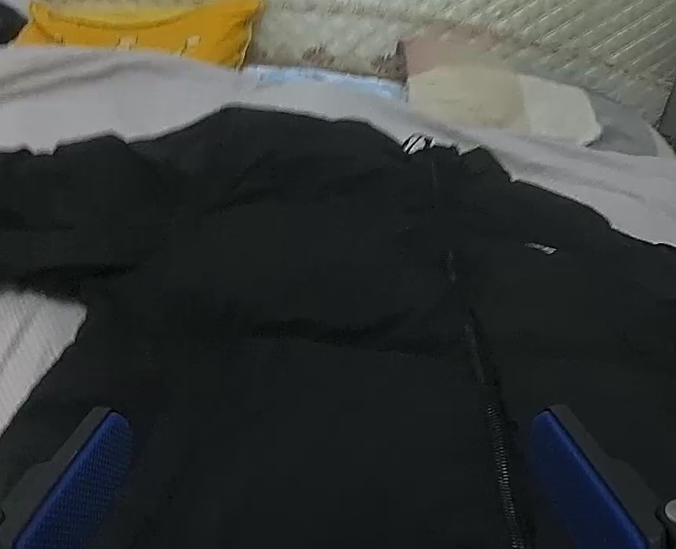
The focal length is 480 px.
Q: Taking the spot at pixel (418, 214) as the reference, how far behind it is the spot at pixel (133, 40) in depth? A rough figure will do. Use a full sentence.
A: The additional distance from the camera to the spot at pixel (133, 40), beyond the spot at pixel (418, 214), is 18 inches.
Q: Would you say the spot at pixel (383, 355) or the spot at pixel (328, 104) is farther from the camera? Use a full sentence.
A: Ranking the spot at pixel (383, 355) and the spot at pixel (328, 104) by depth, the farther comes out as the spot at pixel (328, 104).
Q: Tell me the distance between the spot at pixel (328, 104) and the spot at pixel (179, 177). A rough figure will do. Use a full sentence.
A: As the crow flies, the spot at pixel (328, 104) to the spot at pixel (179, 177) is 15 inches.
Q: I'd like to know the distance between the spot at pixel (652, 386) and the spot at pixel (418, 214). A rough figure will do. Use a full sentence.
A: The distance of the spot at pixel (652, 386) from the spot at pixel (418, 214) is about 10 inches.
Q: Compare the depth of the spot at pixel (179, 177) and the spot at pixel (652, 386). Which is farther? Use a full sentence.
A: Ranking the spot at pixel (179, 177) and the spot at pixel (652, 386) by depth, the farther comes out as the spot at pixel (179, 177).
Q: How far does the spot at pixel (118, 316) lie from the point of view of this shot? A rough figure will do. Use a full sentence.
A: Relative to the camera, the spot at pixel (118, 316) sits at a depth of 12 inches.
